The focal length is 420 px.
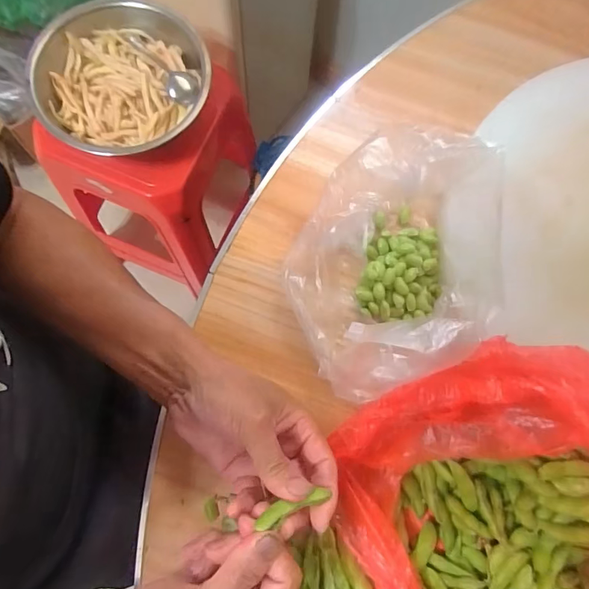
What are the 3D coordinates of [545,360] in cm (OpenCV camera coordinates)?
(17.2, 4.6, 29.0)

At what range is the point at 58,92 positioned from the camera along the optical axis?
684 millimetres

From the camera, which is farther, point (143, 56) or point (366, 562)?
point (143, 56)

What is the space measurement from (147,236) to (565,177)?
37.68 inches

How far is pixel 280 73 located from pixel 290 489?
3.606 feet

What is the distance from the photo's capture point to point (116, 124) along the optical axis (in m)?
0.696

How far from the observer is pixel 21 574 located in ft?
1.188

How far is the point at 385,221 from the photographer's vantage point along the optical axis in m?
0.425

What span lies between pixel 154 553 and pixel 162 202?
1.908ft

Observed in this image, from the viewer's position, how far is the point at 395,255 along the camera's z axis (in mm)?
397

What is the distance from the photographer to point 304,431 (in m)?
0.299

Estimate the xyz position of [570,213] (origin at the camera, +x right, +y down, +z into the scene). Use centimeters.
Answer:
(25.9, -7.5, 41.0)

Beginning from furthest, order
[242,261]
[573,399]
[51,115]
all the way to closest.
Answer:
[51,115]
[242,261]
[573,399]

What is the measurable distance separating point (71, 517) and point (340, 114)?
476 millimetres

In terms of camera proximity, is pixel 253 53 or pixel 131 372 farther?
pixel 253 53

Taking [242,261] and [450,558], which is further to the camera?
[242,261]

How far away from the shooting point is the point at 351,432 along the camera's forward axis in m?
0.317

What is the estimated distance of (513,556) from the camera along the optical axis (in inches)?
12.69

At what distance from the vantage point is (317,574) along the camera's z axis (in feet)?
1.019

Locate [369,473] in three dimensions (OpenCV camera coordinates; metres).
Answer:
(0.059, 0.142, 0.324)

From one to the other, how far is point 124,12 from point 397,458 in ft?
2.702

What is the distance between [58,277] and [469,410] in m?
0.338

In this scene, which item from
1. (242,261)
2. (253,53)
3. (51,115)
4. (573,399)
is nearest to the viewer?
(573,399)
